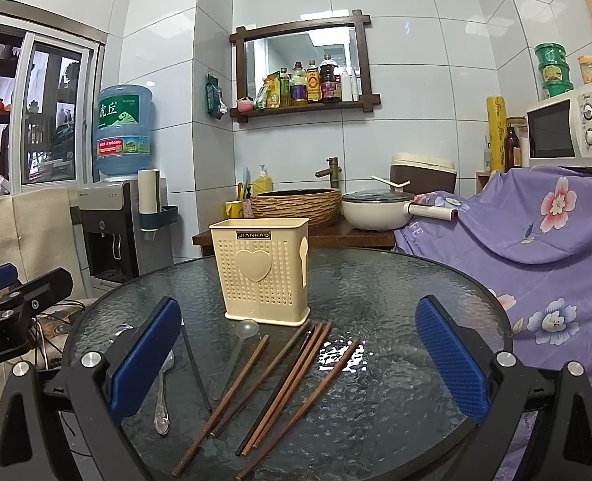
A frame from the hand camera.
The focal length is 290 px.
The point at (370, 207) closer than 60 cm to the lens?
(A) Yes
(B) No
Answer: (B) No
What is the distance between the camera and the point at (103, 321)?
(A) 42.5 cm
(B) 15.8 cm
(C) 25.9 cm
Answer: (A) 42.5 cm
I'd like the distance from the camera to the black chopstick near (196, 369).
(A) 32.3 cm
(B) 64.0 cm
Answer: (A) 32.3 cm
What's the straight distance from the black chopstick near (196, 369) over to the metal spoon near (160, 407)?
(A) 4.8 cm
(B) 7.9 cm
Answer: (B) 7.9 cm
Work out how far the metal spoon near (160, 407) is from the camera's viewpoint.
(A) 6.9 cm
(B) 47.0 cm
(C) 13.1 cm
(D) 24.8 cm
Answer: (D) 24.8 cm
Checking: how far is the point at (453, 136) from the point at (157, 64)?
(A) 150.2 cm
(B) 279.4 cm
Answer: (A) 150.2 cm
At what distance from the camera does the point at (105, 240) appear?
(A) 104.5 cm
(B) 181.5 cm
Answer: (A) 104.5 cm
